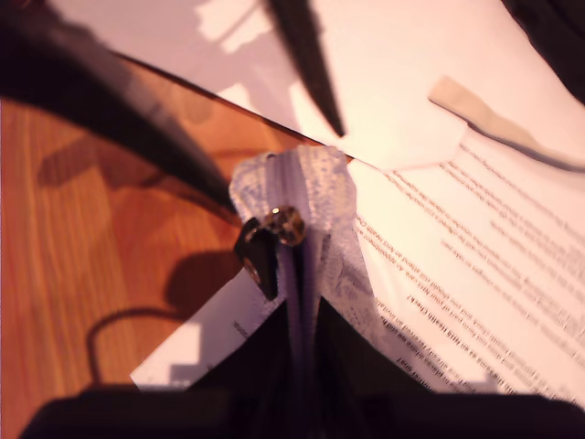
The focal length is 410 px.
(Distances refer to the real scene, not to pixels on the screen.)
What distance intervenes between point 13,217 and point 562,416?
9.53 inches

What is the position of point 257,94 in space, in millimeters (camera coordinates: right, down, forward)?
(-24, -73, 237)

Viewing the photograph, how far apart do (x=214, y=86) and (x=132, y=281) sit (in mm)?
117

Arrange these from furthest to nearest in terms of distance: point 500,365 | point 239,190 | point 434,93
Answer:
point 434,93 > point 500,365 > point 239,190

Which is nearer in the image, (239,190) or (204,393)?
(204,393)

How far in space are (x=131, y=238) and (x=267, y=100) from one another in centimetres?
10.6

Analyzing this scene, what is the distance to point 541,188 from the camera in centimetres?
22.0

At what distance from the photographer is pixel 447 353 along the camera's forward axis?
0.192 m

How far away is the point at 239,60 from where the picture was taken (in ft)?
0.803

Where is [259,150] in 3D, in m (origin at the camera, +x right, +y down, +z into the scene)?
(-0.022, -0.039, 0.226)

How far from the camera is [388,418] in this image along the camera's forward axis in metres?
0.057

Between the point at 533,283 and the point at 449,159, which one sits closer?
the point at 533,283

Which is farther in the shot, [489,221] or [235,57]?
[235,57]

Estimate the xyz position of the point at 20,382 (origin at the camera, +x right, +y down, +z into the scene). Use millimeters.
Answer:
(-126, 73, 187)

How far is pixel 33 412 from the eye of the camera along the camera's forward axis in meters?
0.183

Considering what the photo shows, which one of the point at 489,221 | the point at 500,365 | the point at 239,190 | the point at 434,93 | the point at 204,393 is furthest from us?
the point at 434,93

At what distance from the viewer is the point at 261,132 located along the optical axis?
0.230 metres

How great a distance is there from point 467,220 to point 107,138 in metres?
0.172

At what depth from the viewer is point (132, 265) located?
205 millimetres

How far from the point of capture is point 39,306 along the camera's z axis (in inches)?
7.80

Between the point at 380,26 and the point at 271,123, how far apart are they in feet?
0.310

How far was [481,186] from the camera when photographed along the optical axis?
0.220 m
